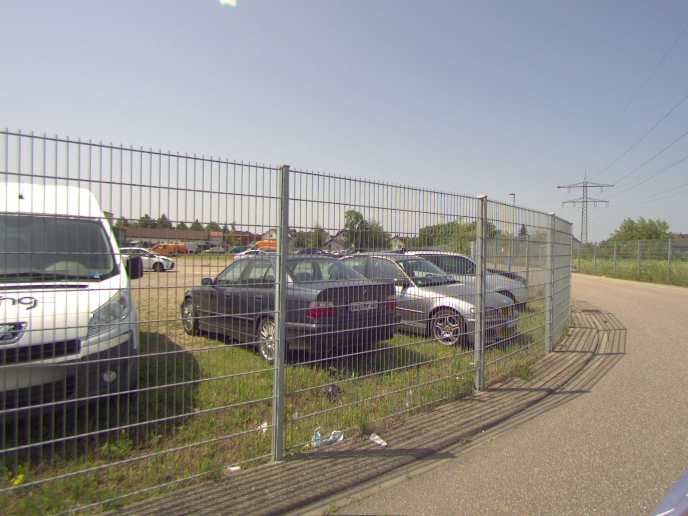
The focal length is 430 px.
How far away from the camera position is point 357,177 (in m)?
3.53

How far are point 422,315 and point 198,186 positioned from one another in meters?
4.95

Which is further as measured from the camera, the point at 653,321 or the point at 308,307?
the point at 653,321

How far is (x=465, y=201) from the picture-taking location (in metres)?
4.45

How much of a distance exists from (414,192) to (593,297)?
12.7 meters

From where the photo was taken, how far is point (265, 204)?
306cm

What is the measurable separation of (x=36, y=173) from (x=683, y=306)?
48.0 ft

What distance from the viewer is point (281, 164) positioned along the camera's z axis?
3088mm

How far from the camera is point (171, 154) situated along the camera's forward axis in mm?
2734

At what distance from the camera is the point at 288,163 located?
3108 mm

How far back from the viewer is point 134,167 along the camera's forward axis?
2.63m

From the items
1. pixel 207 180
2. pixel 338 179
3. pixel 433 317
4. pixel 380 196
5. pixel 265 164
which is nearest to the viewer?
pixel 207 180

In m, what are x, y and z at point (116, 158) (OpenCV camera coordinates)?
(-1.32, -0.56, 2.53)

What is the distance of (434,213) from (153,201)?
8.07 ft

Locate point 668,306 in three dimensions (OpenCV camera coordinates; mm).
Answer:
(9124, 1314, 11644)

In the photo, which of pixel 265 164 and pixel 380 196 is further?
pixel 380 196

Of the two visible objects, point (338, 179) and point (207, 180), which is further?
point (338, 179)

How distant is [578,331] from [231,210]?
7.44 m

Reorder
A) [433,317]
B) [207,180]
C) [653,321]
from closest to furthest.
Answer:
[207,180]
[433,317]
[653,321]

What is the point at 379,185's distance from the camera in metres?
3.68

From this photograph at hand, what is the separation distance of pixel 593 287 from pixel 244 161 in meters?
18.2

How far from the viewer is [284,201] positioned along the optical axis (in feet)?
10.2

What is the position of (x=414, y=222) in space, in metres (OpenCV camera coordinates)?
(0.65, -0.32, 3.94)
